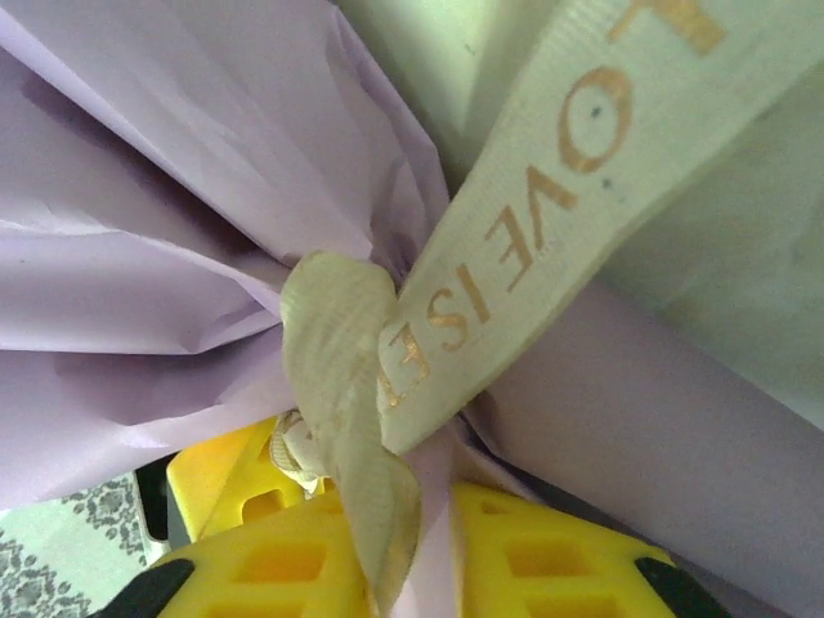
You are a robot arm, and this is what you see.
In the wrist view, the vertical jog that puts the tool tip in line with the cream ribbon near (x=381, y=354) is 3.7 centimetres up.
The side-to-side move that centers the gripper on the cream ribbon near (x=381, y=354) is 0.5 centimetres left.
